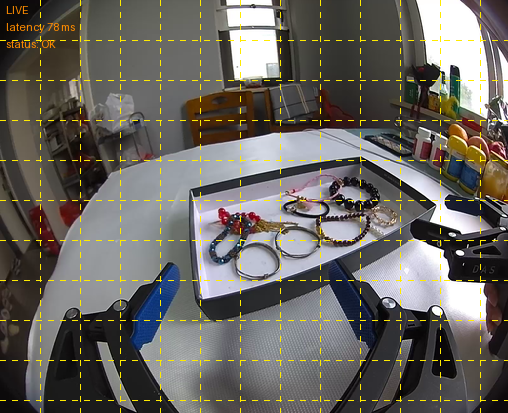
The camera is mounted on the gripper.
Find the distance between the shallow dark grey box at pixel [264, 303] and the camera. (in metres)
0.146
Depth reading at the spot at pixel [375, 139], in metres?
0.498
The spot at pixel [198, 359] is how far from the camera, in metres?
0.116
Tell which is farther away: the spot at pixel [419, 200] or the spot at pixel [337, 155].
spot at pixel [337, 155]
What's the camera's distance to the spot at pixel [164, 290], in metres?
0.086
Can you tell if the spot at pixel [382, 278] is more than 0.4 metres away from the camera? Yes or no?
no
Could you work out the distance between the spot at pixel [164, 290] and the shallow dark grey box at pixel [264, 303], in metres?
0.089
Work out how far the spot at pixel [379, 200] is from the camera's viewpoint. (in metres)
0.260
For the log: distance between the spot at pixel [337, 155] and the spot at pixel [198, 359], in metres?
0.457
